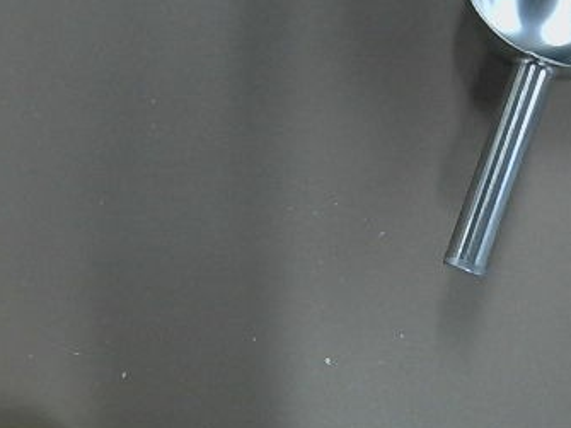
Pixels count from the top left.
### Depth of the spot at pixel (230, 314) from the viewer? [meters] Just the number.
0.385

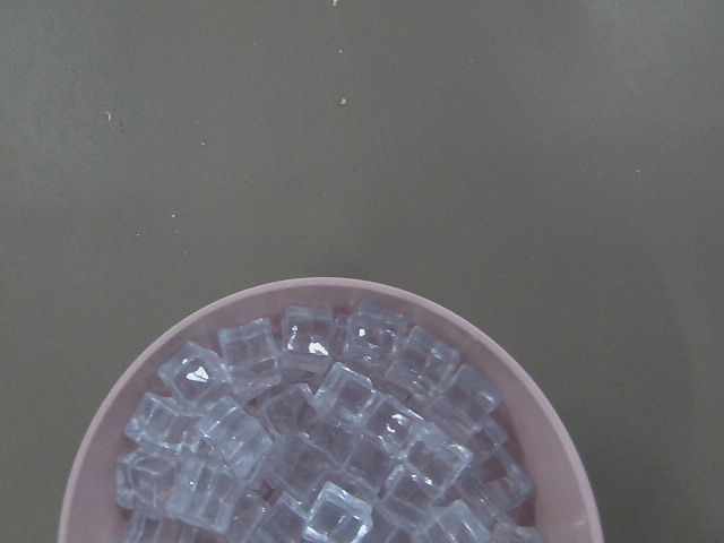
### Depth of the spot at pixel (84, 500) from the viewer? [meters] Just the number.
0.207

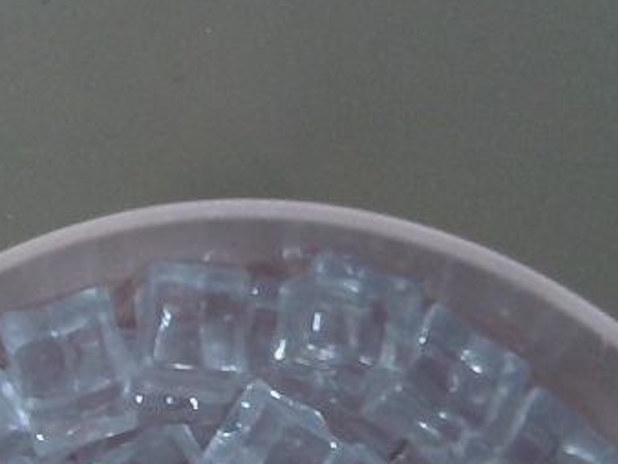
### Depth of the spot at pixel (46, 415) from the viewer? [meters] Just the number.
0.164

